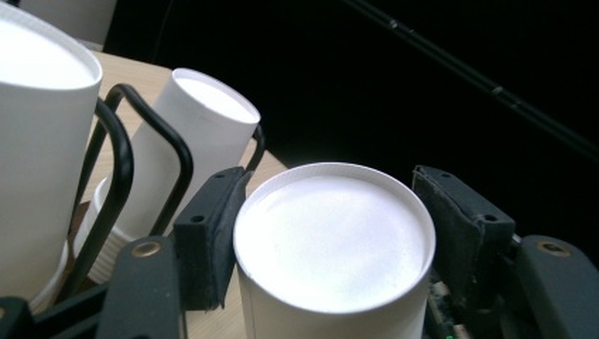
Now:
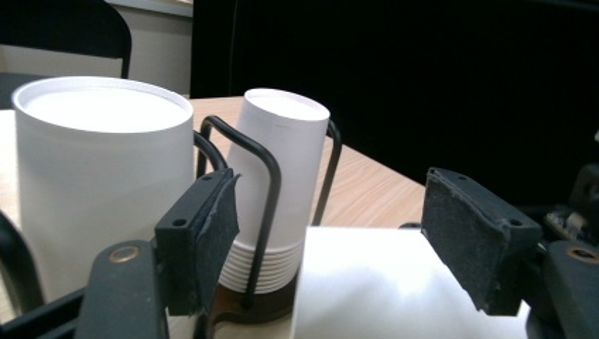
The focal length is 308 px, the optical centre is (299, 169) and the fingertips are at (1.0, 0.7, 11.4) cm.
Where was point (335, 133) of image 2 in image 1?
[260, 138]
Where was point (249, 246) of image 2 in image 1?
[128, 236]
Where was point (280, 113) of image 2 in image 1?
[208, 105]
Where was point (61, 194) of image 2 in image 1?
out of view
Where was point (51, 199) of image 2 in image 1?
out of view
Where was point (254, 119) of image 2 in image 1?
[177, 103]
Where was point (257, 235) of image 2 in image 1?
[153, 224]
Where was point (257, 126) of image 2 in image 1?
[179, 112]
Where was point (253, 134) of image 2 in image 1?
[171, 119]
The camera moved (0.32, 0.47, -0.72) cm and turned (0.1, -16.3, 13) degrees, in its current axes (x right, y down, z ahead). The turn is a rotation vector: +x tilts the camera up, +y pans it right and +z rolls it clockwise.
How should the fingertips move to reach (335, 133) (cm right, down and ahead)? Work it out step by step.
Match in image 1: (260, 138)
Lens distortion: small
Without the rotation = (260, 138) rotated by (-0.1, 16.3, -13) degrees = (342, 138)
Shift in x = 342 - 335 = 7 px, too small to triangulate
Estimated depth: about 21.6 cm
Right of the camera = (x - centre x) * depth / focal length = (335 - 299) * 21.6 / 308 = 2.5 cm
Down from the camera = (y - centre y) * depth / focal length = (133 - 169) * 21.6 / 308 = -2.5 cm
Offset = (right, down, depth) - fingertips = (2.5, -2.5, 21.6) - (1.0, 0.7, 11.4) = (1.5, -3.2, 10.2) cm
Between the fingers? no
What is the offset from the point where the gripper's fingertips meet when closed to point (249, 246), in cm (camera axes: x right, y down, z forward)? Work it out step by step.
Match in image 1: (128, 236)
Lens distortion: small
Without the rotation = (128, 236) rotated by (-0.1, 16.3, -13) degrees = (246, 254)
Shift in y = 254 - 246 = 8 px, too small to triangulate
Estimated depth: about 20.0 cm
Right of the camera = (x - centre x) * depth / focal length = (249 - 299) * 20.0 / 308 = -3.2 cm
Down from the camera = (y - centre y) * depth / focal length = (246 - 169) * 20.0 / 308 = 5.0 cm
Offset = (right, down, depth) - fingertips = (-3.2, 5.0, 20.0) - (1.0, 0.7, 11.4) = (-4.2, 4.3, 8.6) cm
Between the fingers? no
